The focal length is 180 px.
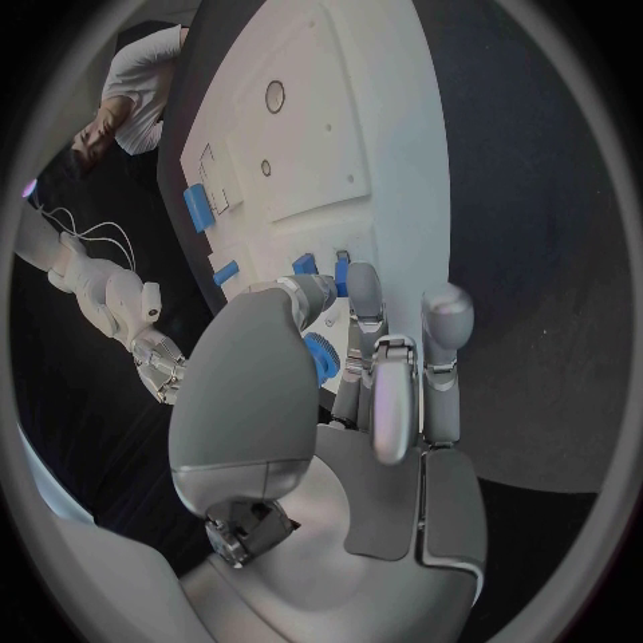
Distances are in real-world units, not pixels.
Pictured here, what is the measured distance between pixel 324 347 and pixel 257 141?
186 millimetres

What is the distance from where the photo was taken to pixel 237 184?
0.557 feet

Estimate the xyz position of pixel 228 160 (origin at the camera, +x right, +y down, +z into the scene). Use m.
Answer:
(-0.107, -0.145, 0.154)

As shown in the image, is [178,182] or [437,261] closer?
[437,261]

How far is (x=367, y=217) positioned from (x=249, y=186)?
5.25 inches

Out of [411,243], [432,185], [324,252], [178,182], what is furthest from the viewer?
[178,182]

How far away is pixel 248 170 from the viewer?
5.95 inches

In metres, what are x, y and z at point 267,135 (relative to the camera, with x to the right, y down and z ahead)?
(-0.047, -0.123, 0.115)

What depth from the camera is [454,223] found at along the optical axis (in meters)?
0.09

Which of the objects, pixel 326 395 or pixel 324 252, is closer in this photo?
pixel 324 252

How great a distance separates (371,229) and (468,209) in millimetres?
64

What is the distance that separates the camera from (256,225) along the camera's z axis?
0.19 m

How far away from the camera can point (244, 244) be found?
219mm

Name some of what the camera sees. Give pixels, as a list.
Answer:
- pegs (343, 275)

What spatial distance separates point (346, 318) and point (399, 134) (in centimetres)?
13.4

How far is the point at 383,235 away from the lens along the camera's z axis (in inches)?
4.56

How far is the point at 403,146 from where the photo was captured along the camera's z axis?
7.9 cm

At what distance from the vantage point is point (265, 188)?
0.14 m
